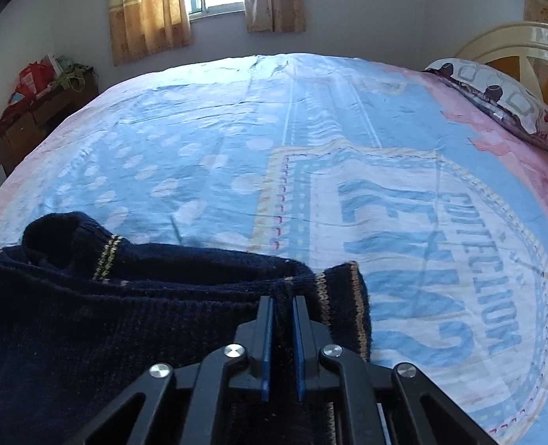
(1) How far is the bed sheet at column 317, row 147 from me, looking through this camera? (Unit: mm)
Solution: 258 mm
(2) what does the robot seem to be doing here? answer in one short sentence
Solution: it seems to be handling or folding a dark garment on a bed.
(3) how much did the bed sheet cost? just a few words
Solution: can't tell from the photo
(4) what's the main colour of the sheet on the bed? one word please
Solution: blue
